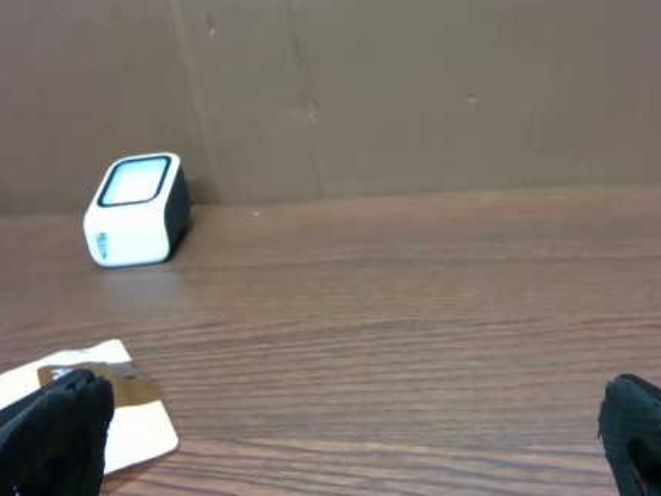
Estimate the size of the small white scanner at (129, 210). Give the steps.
Physical size: about 11.7 cm
Edges: (85, 216), (191, 204)
Size in the image = sqrt((191 - 85)^2 + (216 - 204)^2) = 107 px
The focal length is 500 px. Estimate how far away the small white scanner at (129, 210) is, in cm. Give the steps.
Depth = focal length * physical size / size in the image = 500 * 11.7 / 107 = 54.7 cm
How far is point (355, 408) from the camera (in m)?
0.331
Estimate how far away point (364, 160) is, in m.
0.627
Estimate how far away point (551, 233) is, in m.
0.503
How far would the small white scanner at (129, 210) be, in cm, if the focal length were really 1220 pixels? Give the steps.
Depth = focal length * physical size / size in the image = 1220 * 11.7 / 107 = 133.4 cm
